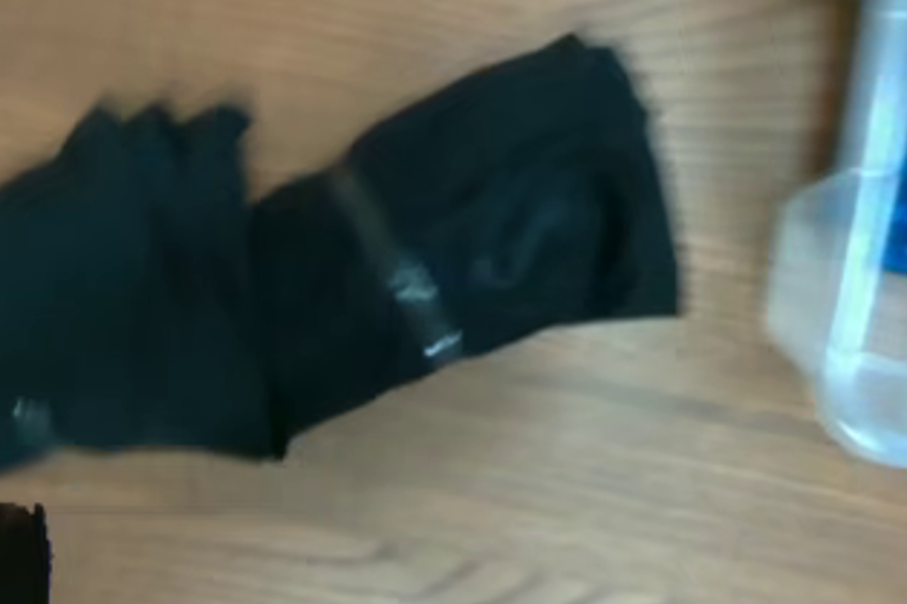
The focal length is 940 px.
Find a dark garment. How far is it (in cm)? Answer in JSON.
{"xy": [122, 313], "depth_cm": 38.7}
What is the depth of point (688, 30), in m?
0.428
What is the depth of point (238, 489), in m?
0.427
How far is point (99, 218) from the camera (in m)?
0.392
